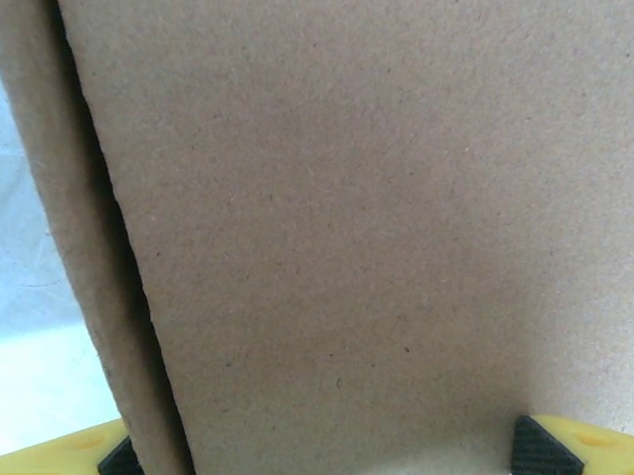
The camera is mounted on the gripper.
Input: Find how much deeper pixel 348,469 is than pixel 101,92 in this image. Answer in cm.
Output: around 2.5 cm
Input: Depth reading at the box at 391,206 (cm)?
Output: around 7.4 cm
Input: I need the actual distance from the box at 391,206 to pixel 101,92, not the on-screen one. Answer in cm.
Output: around 4.2 cm
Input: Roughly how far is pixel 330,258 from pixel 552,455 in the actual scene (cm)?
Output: around 4.7 cm
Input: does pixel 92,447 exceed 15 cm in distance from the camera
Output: no
